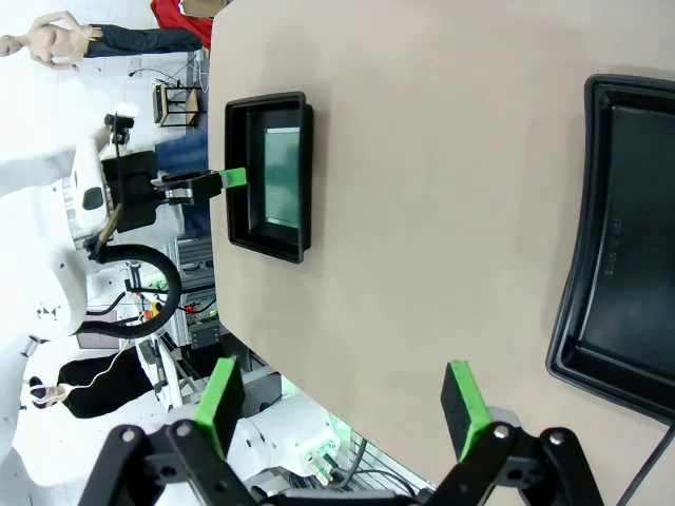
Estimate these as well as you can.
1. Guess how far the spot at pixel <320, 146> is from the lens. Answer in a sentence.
It's about 40.0cm away.
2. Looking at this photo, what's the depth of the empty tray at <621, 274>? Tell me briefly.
19.2cm or so.
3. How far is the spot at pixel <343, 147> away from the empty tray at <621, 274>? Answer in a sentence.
I'd say 28.2cm.
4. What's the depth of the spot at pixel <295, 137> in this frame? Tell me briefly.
About 41.9cm.
